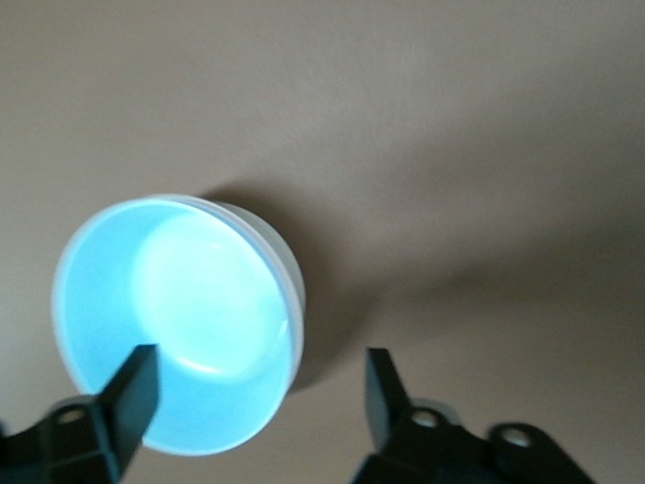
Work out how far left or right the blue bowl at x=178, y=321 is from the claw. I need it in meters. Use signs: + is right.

-0.054

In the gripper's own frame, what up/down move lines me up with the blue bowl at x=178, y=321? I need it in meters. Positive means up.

-0.022

